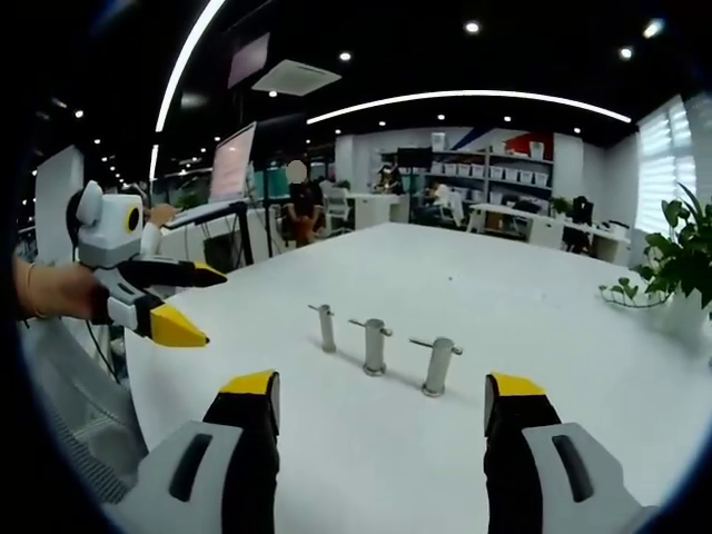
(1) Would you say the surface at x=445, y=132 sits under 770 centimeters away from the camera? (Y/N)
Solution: Y
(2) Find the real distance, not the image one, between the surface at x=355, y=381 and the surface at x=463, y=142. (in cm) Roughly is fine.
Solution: 602 centimeters
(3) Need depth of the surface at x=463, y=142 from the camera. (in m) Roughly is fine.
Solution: 4.78 meters
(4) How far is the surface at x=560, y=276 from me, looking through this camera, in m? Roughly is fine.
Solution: 0.51 meters
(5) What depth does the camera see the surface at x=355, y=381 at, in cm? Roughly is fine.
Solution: 24 centimeters
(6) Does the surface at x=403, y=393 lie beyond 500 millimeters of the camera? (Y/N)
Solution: N
